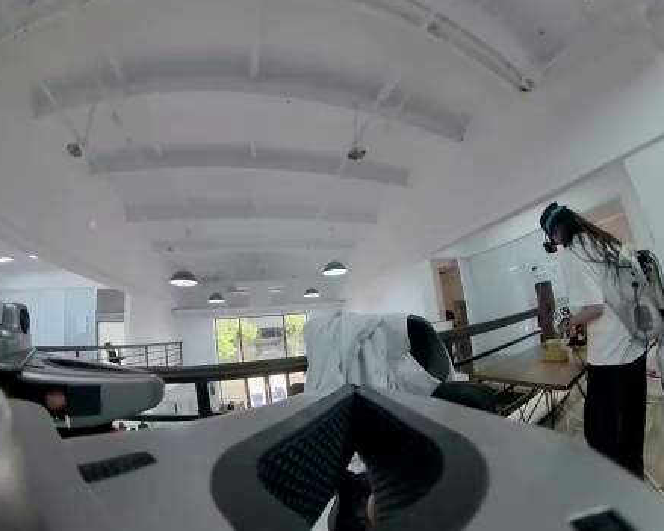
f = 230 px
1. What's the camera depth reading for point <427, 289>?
Maybe 4.54 metres.
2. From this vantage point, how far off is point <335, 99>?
Its depth is about 2.38 metres.
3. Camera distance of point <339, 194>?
Estimated at 4.69 metres.
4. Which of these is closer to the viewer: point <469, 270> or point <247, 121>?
Point <247, 121> is closer to the camera.
